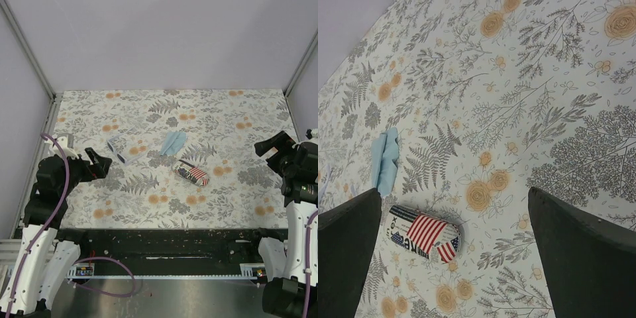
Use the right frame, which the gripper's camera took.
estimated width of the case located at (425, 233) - 2.4 inches
